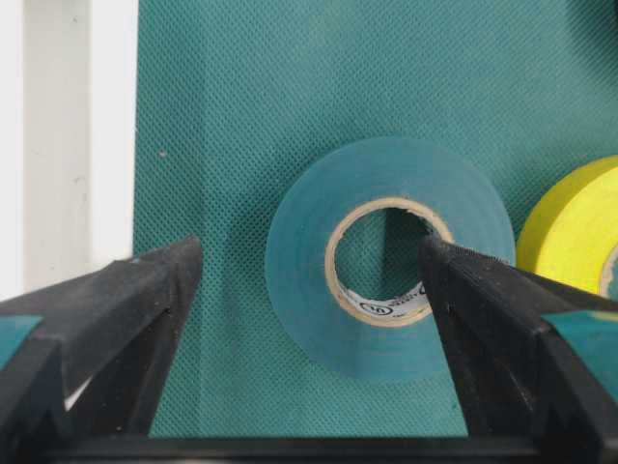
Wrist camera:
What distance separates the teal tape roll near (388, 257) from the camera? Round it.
about 8 inches
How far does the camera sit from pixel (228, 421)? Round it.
about 8 inches
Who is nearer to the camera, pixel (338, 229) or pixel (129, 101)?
pixel (129, 101)
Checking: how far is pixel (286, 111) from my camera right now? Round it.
about 8 inches
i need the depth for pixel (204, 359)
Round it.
about 8 inches
